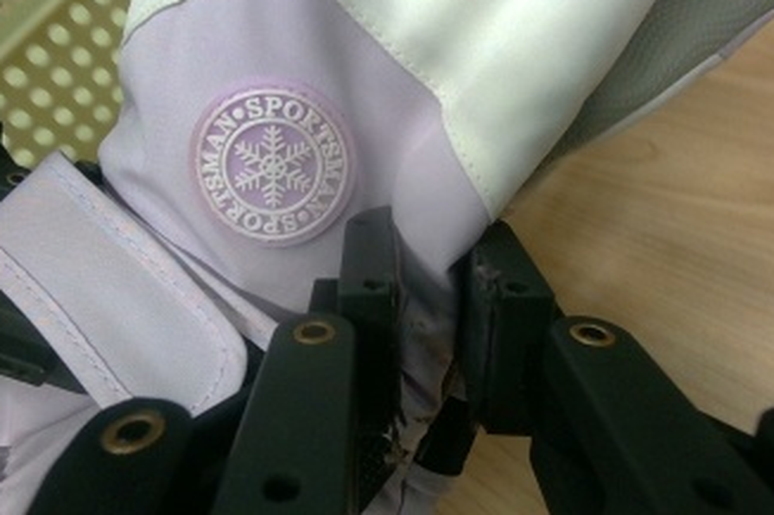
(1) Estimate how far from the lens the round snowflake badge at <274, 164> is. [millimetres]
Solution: The depth is 83 millimetres.
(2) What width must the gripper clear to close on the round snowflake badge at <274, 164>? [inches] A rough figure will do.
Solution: Just about 1 inch.
